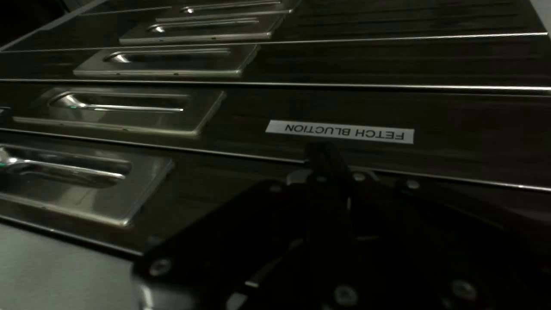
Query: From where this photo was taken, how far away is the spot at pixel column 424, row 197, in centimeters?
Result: 11.2cm
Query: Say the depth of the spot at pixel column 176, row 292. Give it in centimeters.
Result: 7.4cm
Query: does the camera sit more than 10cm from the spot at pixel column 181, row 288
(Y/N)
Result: N
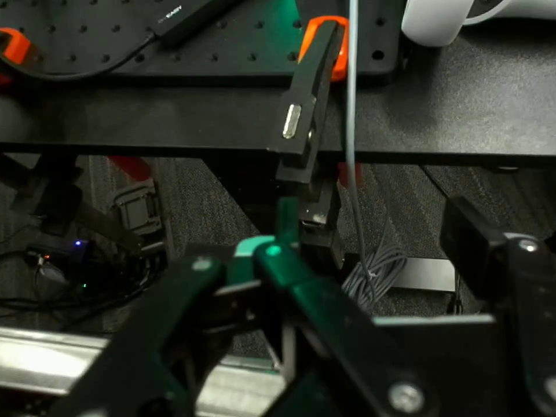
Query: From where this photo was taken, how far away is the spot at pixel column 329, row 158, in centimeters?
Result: 34.9cm
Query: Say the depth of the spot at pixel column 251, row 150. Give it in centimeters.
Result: 36.3cm
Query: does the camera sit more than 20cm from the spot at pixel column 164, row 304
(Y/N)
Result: N
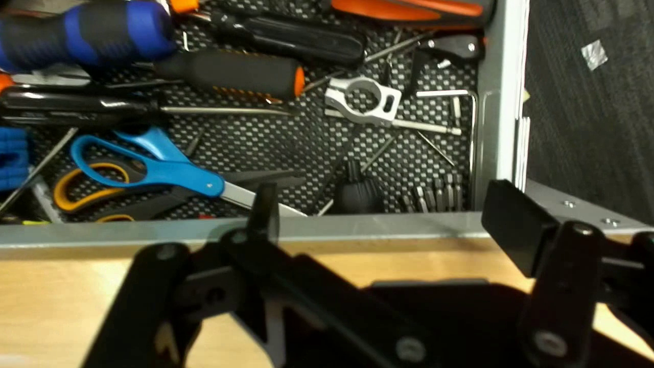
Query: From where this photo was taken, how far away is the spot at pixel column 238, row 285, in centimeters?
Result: 10.4cm
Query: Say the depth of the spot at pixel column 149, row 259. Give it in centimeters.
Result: 9.8cm
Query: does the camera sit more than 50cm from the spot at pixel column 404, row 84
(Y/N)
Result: N
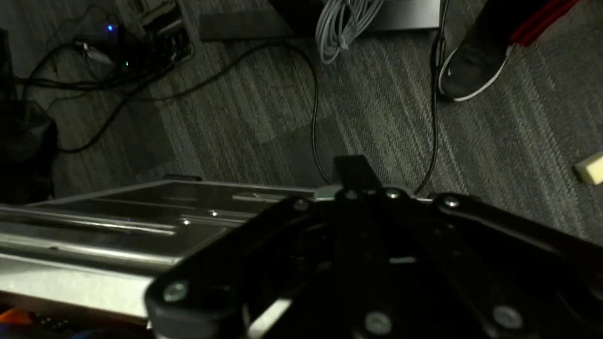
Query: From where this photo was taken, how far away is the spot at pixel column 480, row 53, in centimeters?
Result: 92.9cm
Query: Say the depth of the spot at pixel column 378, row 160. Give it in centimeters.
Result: 98.8cm
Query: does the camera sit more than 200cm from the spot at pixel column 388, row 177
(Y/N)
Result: N
